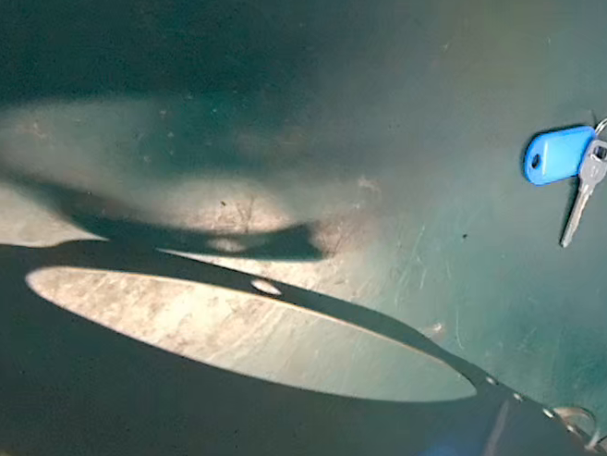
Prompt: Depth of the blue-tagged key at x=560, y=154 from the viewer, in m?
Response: Around 0.263 metres

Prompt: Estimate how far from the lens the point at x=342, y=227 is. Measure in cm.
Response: Around 22.4 centimetres

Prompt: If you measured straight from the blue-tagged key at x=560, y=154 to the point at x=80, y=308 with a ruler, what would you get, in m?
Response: Around 0.193 metres

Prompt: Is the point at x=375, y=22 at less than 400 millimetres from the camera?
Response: Yes

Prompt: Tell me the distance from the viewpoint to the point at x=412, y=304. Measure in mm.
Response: Around 253 millimetres

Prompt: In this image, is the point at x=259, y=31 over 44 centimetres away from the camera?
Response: No

